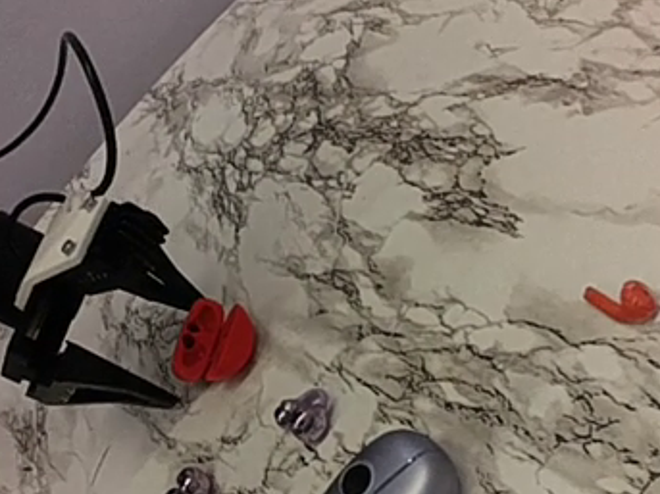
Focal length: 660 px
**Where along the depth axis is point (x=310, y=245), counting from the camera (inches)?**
15.6 in

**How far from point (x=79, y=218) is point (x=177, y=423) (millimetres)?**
142 mm

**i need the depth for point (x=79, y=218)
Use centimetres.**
29.9 cm

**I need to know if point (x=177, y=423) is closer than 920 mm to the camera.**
yes

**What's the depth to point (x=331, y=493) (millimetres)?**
255 mm

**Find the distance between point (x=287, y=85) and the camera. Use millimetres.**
535 mm

